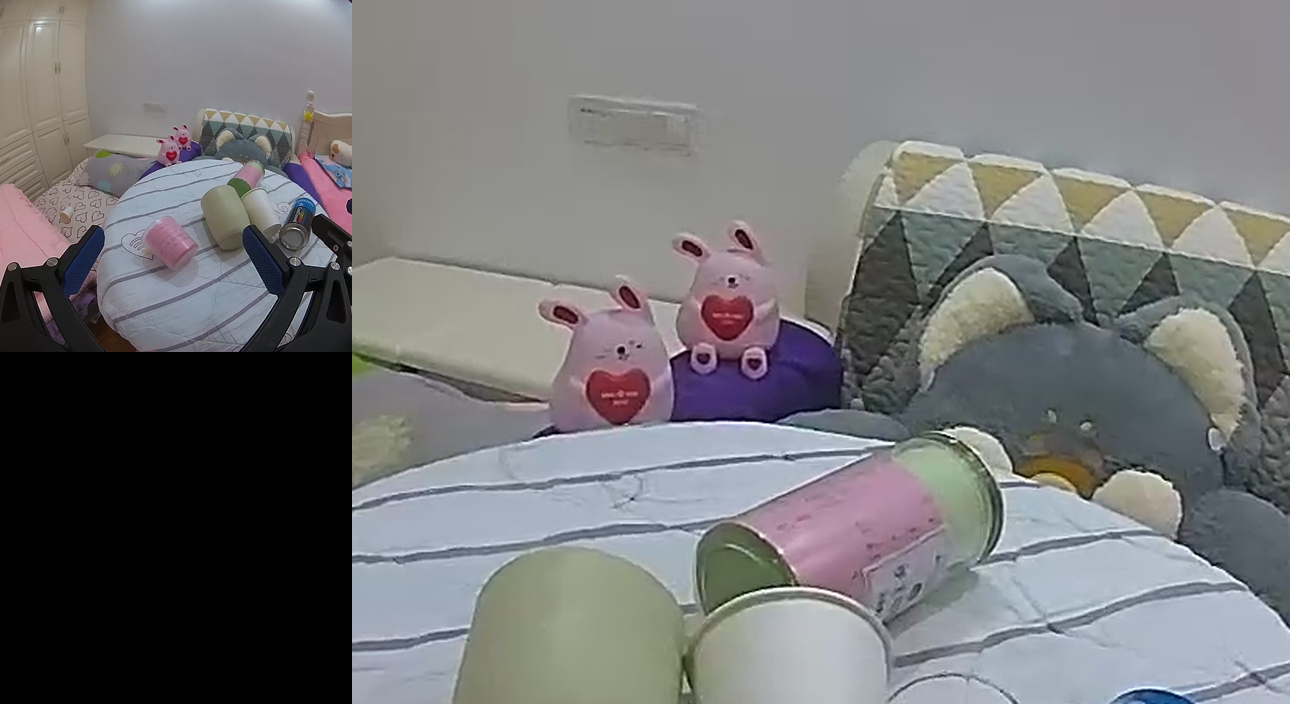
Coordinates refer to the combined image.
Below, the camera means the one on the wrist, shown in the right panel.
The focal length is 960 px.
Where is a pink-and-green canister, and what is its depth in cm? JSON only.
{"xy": [855, 541], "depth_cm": 36.3}
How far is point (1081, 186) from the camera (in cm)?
104.9
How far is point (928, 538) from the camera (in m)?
0.384
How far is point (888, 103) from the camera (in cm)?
120.1
